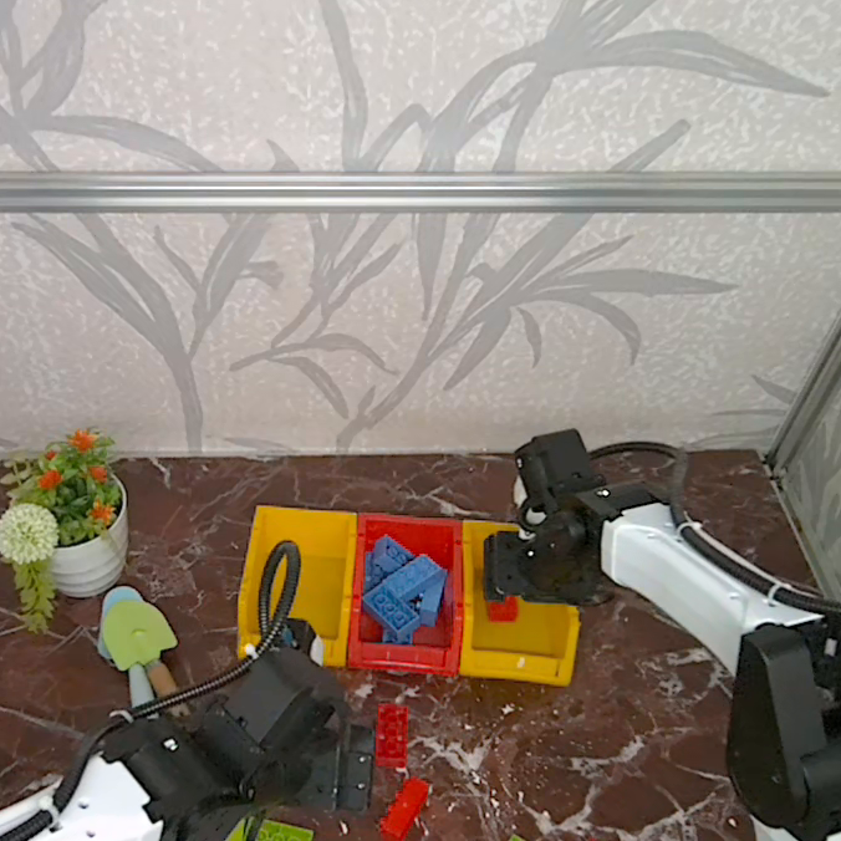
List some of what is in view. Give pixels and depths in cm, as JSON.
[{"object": "blue brick", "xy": [394, 617], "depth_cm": 101.4}, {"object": "red brick", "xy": [403, 811], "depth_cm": 89.3}, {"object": "potted plant white pot", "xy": [64, 526], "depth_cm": 98.5}, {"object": "red brick", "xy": [392, 723], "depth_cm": 96.4}]
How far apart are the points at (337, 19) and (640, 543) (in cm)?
56.0
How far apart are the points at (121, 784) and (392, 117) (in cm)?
71.8
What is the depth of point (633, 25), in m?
0.859
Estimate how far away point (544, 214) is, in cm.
101.6
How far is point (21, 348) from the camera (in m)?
1.137
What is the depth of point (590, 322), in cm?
112.0
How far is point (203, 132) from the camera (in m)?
0.931
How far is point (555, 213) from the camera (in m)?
1.016
